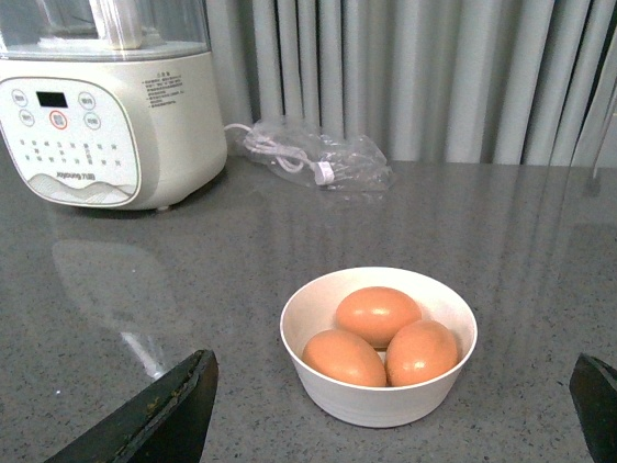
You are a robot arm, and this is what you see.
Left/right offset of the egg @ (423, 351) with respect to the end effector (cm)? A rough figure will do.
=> Right 3 cm.
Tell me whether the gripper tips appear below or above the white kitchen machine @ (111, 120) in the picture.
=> Below.
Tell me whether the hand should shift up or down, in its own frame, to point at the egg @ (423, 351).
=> Down.
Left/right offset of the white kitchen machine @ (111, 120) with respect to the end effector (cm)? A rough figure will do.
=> Left 25 cm.
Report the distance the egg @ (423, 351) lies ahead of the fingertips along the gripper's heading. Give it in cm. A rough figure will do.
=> 11 cm.
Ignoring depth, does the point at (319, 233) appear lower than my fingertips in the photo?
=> No.
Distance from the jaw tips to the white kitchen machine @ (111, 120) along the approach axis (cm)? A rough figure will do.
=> 37 cm.
